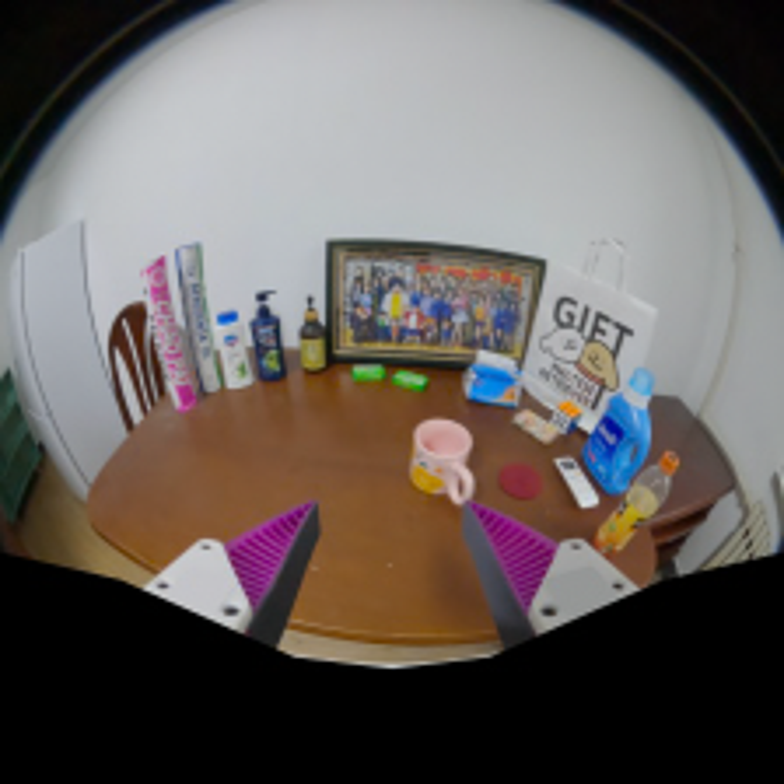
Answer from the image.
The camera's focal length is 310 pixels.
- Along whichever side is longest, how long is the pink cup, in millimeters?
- 123 mm
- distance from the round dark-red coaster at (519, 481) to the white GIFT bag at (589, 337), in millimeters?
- 364 mm
